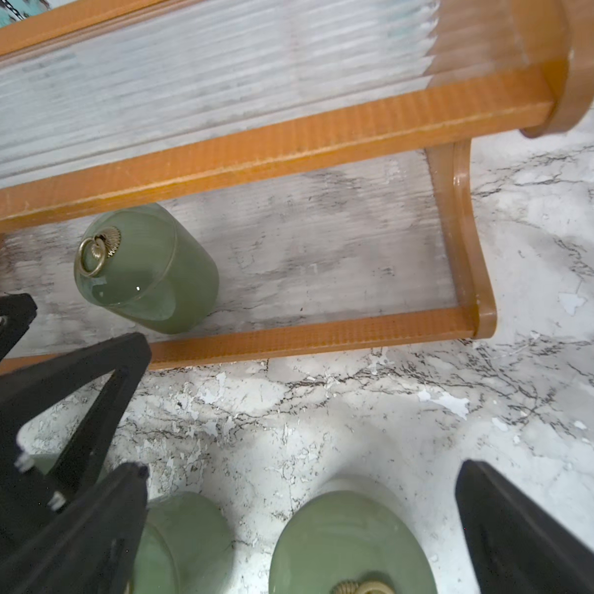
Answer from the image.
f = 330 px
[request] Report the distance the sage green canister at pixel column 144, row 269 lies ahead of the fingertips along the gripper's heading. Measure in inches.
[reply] ~4.9 inches
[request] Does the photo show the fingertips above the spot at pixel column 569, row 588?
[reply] Yes
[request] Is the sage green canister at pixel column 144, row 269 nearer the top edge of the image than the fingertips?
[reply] Yes
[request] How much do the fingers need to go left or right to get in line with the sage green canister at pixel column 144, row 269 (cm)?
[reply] Left by 9.3 centimetres
